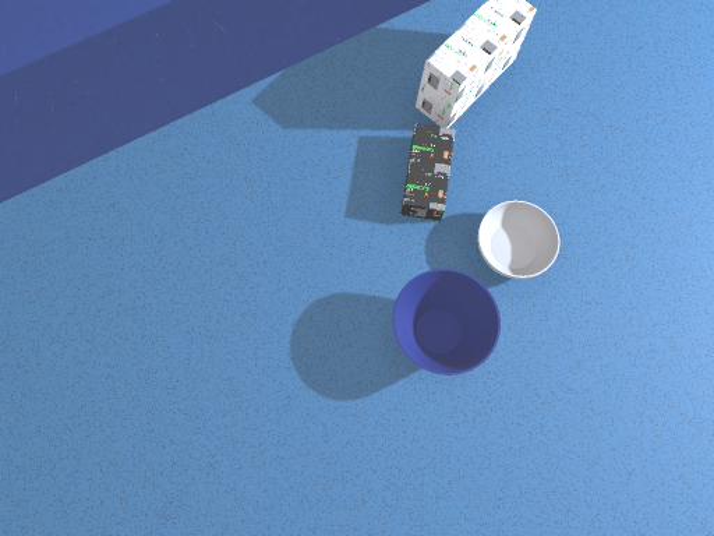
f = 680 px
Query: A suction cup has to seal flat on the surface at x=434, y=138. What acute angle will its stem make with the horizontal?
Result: 90°
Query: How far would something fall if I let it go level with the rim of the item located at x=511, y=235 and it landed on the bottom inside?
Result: 0.03 m
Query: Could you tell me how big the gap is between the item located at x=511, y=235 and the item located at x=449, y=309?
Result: 0.04 m
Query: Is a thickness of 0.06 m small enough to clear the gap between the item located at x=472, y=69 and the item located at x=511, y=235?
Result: yes
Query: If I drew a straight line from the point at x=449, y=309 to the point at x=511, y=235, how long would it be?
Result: 0.12 m
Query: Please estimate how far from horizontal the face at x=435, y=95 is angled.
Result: 90°
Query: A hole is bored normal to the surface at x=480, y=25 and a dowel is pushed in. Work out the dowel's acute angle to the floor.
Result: 90°
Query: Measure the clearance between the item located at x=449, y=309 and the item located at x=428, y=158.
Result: 0.08 m
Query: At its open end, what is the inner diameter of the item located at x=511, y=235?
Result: 0.09 m
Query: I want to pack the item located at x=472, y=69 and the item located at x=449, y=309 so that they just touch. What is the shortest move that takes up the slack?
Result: 0.20 m
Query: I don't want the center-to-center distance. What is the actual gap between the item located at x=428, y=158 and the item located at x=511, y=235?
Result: 0.04 m
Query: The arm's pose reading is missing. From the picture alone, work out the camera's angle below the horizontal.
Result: 73°
